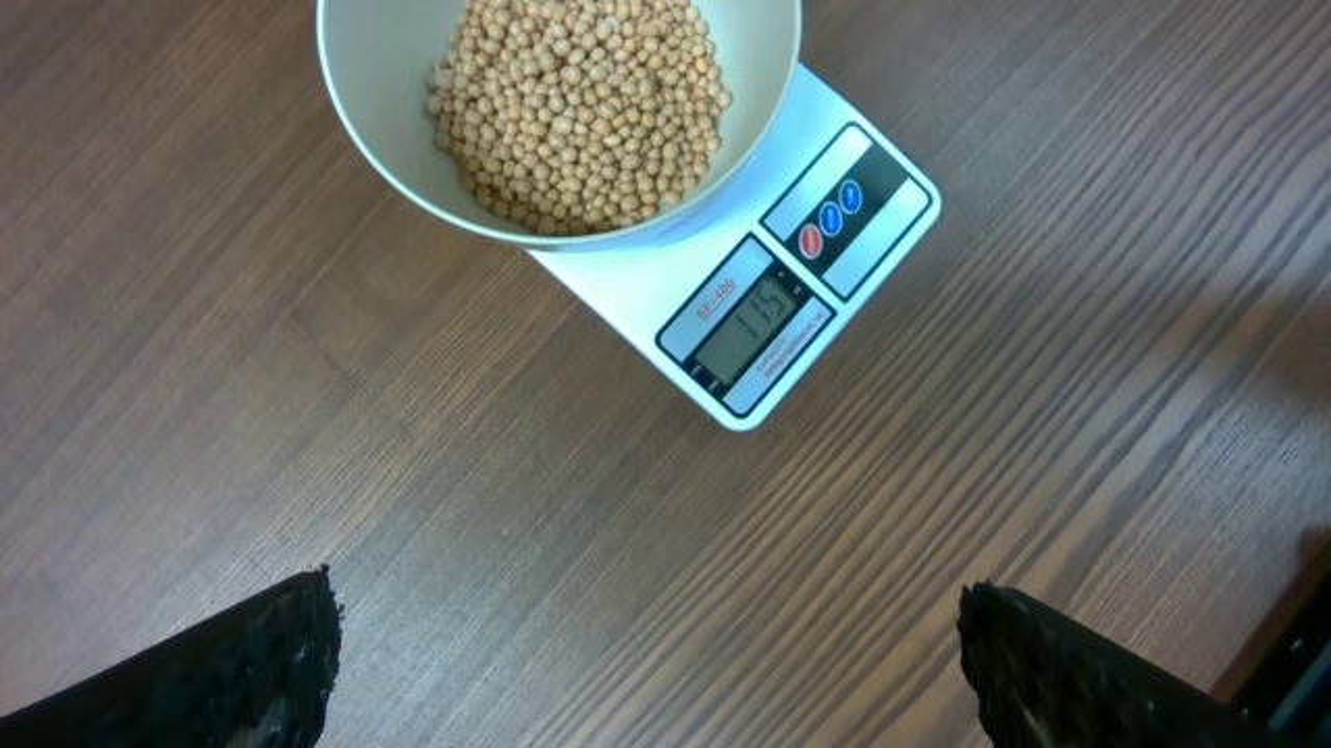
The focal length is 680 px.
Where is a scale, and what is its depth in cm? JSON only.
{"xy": [733, 294], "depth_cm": 30.5}
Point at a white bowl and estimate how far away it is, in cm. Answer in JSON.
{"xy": [381, 34], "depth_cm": 25.2}
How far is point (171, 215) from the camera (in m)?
0.329
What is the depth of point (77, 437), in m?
0.318
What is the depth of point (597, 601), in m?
0.311
